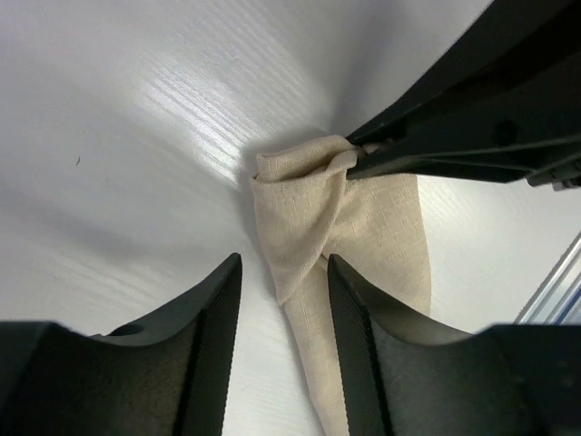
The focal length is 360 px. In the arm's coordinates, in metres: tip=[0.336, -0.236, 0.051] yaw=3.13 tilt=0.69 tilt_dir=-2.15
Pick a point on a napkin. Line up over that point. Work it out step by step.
Napkin: pixel (309, 209)
Spot straight below the gripper: (258, 239)
Offset right in the image ≈ 0.022 m
Offset up in the image ≈ 0.015 m
Image right, in the arm's axes = (cos(yaw), sin(yaw)) = (cos(3.13), sin(3.13)) = (-1.000, 0.012)
Image up, in the arm's axes = (-sin(yaw), cos(yaw)) = (-0.012, -1.000)
Move = offset right × image right + offset up × image up = 0.022 × (-1.000, 0.012) + 0.015 × (-0.012, -1.000) = (-0.022, -0.015) m
New position = tip + move = (0.336, -0.236) + (-0.022, -0.015) = (0.314, -0.251) m
Distance to move = √((-0.022)² + (-0.015)²) = 0.027 m
Lined up before the move (within 0.02 m)? 0.027 ≥ 0.02, so no
